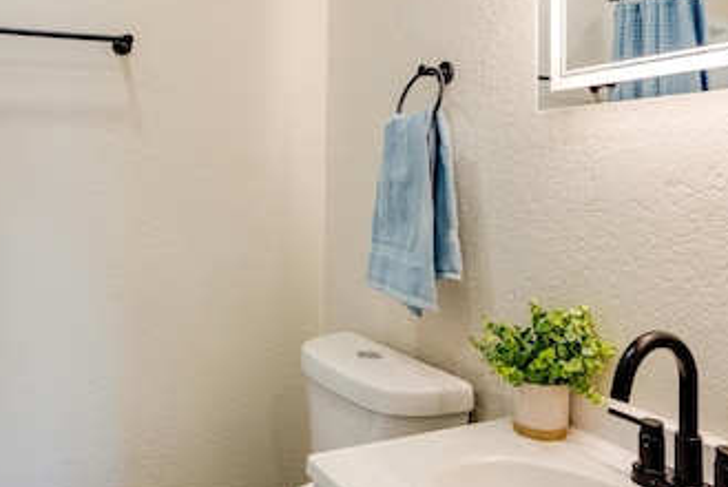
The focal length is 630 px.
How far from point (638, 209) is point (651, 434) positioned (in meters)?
0.33

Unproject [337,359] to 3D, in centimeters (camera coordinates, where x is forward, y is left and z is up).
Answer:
(142, 6, -26)

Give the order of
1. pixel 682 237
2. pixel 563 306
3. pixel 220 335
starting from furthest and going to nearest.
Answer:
pixel 220 335 → pixel 563 306 → pixel 682 237

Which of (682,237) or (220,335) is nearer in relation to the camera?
(682,237)

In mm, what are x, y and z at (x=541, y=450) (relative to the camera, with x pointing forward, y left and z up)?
(1043, -277, -327)

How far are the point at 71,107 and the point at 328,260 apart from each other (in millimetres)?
814

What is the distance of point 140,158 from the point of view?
63.2 inches

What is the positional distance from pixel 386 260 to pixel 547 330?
421 millimetres

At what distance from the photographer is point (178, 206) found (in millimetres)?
1661

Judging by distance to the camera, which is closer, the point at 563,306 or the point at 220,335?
the point at 563,306

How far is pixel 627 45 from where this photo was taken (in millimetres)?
1020

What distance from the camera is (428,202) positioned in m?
1.28

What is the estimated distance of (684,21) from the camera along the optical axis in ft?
3.10

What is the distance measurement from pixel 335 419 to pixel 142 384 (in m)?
0.58

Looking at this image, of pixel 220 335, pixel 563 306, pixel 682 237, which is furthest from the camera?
pixel 220 335

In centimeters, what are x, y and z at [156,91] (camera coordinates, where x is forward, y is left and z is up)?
(161, 56, 40)

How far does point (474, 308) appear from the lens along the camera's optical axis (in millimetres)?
1327

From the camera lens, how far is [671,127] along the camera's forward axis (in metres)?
0.96

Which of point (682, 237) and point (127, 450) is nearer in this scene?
point (682, 237)

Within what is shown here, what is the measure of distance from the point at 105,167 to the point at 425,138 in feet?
2.75

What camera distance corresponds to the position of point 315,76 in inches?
72.3

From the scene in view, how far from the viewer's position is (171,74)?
1626 millimetres

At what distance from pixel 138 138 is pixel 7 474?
0.89 meters
